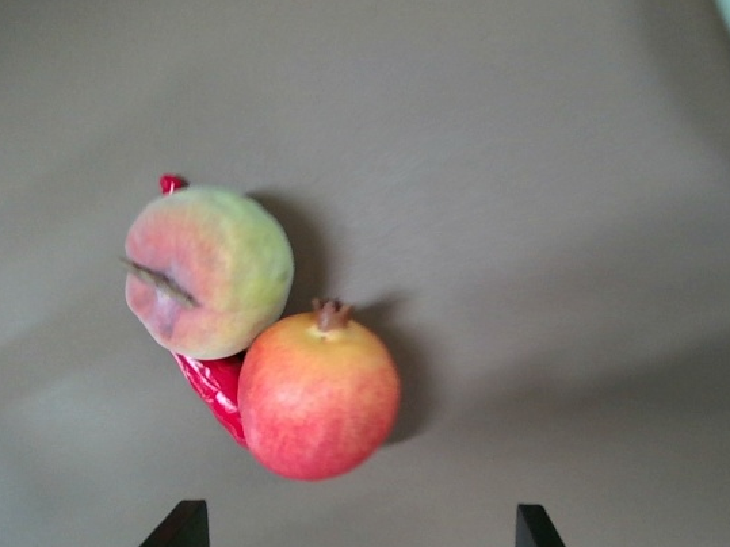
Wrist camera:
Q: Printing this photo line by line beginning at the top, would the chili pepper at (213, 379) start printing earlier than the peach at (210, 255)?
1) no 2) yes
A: 1) no
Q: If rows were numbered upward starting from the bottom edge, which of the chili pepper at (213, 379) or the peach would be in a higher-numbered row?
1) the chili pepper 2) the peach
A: 2) the peach
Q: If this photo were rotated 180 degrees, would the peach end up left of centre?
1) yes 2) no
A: 2) no
